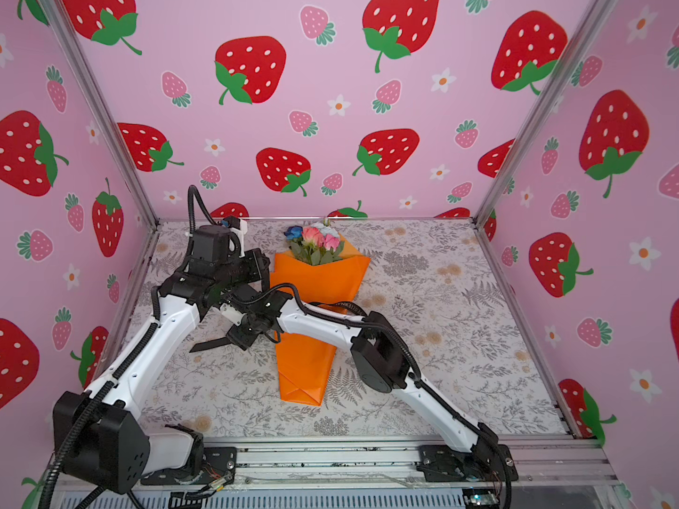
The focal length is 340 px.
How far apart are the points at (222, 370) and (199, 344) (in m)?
0.107
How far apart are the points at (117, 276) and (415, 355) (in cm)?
89.2
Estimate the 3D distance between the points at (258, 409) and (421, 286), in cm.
59.9
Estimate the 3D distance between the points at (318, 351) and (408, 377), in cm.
30.2
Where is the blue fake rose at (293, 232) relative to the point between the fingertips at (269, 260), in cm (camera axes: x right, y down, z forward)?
5.2, -8.6, 33.1
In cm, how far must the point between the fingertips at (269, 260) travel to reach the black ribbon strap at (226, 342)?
29.6
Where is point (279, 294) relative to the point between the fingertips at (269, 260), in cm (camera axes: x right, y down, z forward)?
2.9, 7.2, -6.4
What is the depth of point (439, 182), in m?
1.167
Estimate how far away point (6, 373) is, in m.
0.648
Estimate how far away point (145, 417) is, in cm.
82.5
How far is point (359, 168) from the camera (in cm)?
112.3
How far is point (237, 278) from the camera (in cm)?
68.3
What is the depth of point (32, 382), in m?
0.708
